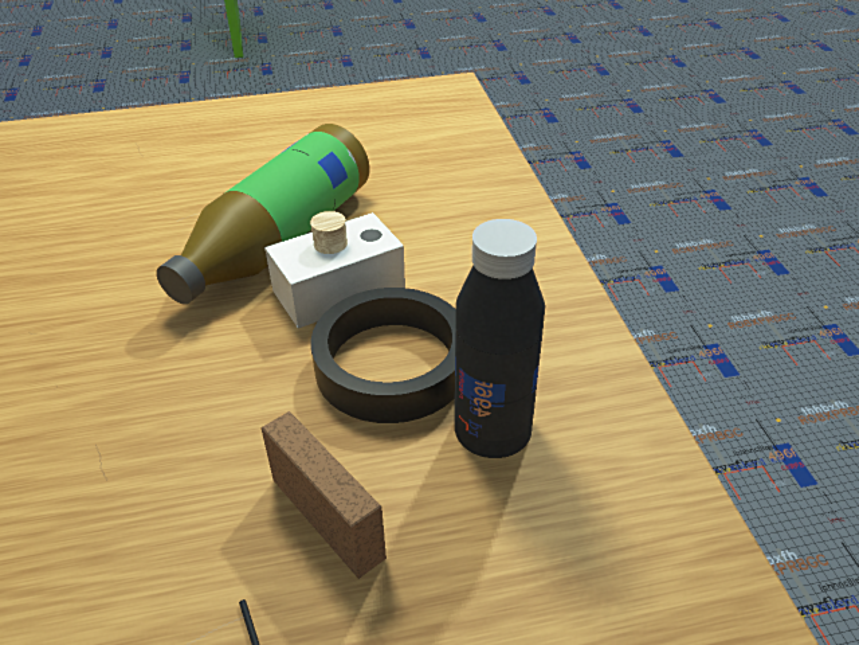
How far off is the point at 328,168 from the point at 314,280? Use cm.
11.6 cm.
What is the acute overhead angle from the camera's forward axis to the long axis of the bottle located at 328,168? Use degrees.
31 deg.
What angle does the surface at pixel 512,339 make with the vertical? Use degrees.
1 deg.
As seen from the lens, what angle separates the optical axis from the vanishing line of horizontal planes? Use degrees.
42 deg.
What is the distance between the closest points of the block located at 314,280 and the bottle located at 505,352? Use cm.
11.5 cm.
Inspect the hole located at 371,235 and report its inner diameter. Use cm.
1.5 cm.
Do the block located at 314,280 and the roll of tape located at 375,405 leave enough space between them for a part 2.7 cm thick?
No.
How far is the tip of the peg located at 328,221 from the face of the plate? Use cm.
1.8 cm.
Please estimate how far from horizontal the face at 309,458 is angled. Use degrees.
0 deg.
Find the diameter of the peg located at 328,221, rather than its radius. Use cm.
2.3 cm.
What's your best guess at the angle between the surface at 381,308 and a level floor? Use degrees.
90 deg.
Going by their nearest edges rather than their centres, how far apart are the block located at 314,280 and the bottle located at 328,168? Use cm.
0.6 cm.
